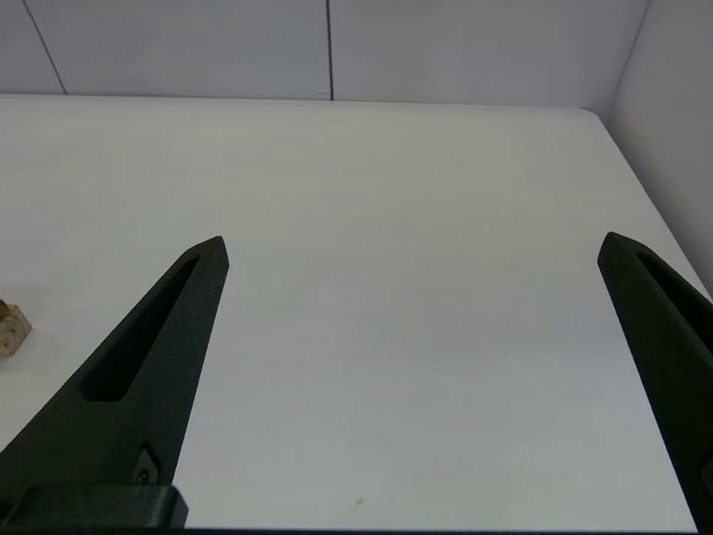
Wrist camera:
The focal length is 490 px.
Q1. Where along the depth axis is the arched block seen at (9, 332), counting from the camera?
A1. 37.4 cm

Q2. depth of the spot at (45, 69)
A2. 71.5 cm

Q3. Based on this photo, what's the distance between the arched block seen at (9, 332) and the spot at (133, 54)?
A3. 47.1 cm

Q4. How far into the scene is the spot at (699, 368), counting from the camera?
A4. 8.4 cm

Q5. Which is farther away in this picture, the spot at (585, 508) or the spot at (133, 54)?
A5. the spot at (133, 54)

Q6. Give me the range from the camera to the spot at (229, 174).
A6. 57.1 cm

